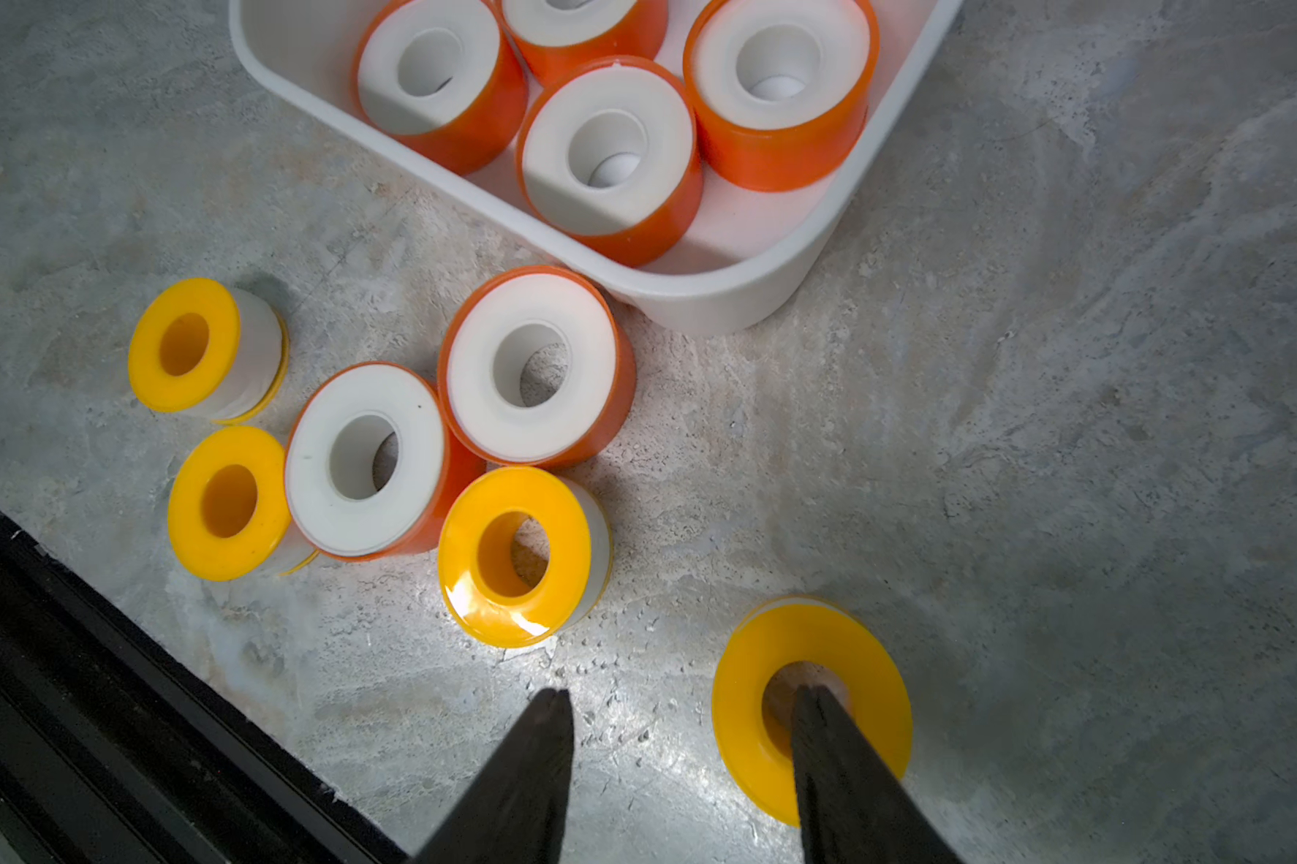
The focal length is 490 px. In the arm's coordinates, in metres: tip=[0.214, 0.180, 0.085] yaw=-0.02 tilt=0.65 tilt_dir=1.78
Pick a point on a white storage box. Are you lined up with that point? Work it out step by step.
White storage box: at (728, 275)
Where the gripper would land, going straight down: (713, 628)
Gap right in the image ~ 0.010 m
Gap up in the image ~ 0.093 m
Image right, in the arm's axes = (cos(yaw), sin(yaw)) = (cos(-0.02), sin(-0.02)) = (1.000, -0.020)
Image up, in the arm's axes = (-sin(yaw), cos(yaw)) = (0.020, 1.000)
Move = gap right * image right + gap up * image up = 0.010 * (1.000, -0.020) + 0.093 * (0.020, 1.000) = (0.012, 0.093) m
Goal = tip + move = (0.214, 0.180) + (0.012, 0.093) = (0.226, 0.273) m
Length of the move = sqrt(0.012**2 + 0.093**2) = 0.094 m
Lined up (within 0.02 m)? 0.094 >= 0.02, so no
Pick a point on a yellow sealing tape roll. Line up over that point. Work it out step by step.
Yellow sealing tape roll: at (796, 628)
Where the gripper would land, going straight down: (713, 628)
Gap right in the image ~ 0.027 m
Gap up in the image ~ 0.006 m
Image right, in the arm's axes = (cos(yaw), sin(yaw)) = (cos(-0.02), sin(-0.02)) = (1.000, -0.020)
Image up, in the arm's axes = (-sin(yaw), cos(yaw)) = (0.020, 1.000)
Move = gap right * image right + gap up * image up = 0.027 * (1.000, -0.020) + 0.006 * (0.020, 1.000) = (0.027, 0.005) m
Goal = tip + move = (0.214, 0.180) + (0.027, 0.005) = (0.241, 0.185) m
Length of the move = sqrt(0.027**2 + 0.005**2) = 0.027 m
Lined up to begin with (within 0.02 m)? 0.027 >= 0.02, so no
